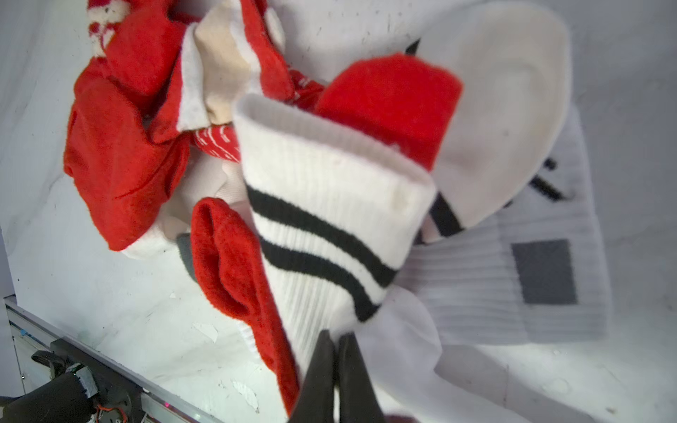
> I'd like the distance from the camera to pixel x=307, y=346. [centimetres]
8
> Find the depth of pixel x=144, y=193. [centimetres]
13
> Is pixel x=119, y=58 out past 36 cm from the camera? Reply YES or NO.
NO
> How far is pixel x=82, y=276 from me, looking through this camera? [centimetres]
28
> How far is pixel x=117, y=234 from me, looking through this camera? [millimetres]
141
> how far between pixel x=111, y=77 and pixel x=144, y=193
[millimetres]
91
